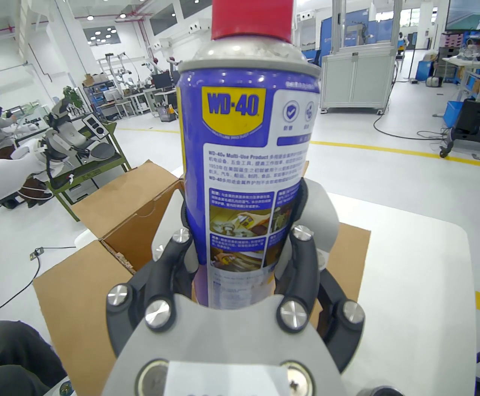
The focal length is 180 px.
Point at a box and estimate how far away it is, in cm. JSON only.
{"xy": [124, 213], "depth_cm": 40.5}
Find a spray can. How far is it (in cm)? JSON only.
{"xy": [249, 91], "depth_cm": 5.7}
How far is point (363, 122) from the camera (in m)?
2.482
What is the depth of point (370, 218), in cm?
44.8
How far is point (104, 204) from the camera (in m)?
0.416
